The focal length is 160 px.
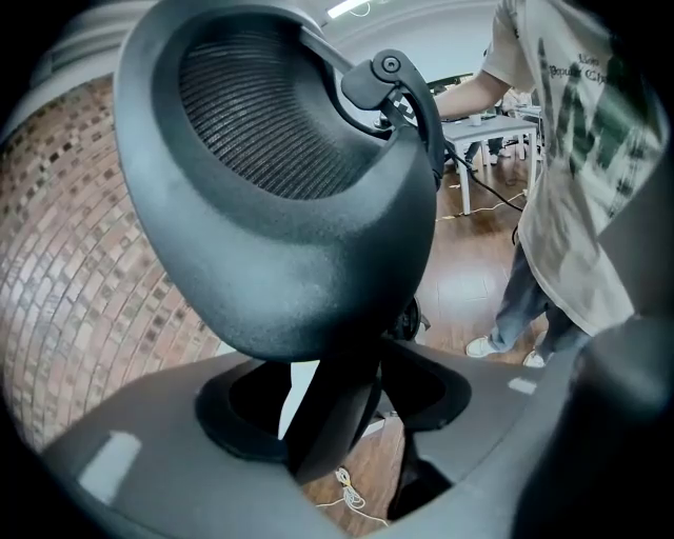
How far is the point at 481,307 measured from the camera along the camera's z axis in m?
0.776

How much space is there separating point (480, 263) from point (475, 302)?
32.5 centimetres

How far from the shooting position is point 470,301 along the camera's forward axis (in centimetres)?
84.5

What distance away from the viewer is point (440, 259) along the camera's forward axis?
3.827 feet

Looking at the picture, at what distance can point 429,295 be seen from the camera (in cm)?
105.6

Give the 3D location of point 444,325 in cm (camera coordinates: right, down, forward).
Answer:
(69.2, 37.6, 86.5)

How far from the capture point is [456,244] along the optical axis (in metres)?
1.147

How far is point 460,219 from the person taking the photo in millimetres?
1261

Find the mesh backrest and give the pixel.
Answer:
[283,200]

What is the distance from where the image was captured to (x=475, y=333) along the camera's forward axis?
0.721 meters

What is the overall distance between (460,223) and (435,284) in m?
0.705

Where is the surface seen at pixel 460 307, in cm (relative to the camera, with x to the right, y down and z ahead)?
(80.7, 26.5, 86.2)

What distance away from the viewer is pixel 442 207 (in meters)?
1.499
